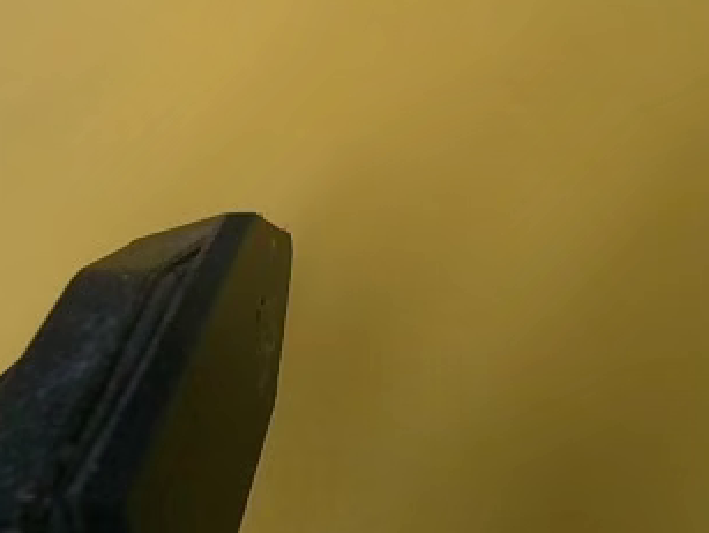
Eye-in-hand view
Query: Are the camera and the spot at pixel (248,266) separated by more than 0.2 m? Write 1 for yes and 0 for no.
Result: 0
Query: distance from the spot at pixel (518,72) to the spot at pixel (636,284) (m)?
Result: That's roughly 0.03 m.
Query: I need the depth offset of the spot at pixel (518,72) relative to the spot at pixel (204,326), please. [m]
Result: It's 0.04 m deeper.
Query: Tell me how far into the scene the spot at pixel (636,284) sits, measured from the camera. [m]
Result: Estimated at 0.10 m.
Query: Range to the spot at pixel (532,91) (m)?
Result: About 0.12 m.
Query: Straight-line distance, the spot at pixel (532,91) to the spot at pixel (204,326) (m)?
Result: I'd say 0.06 m.
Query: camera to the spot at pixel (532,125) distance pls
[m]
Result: Roughly 0.12 m from the viewpoint.
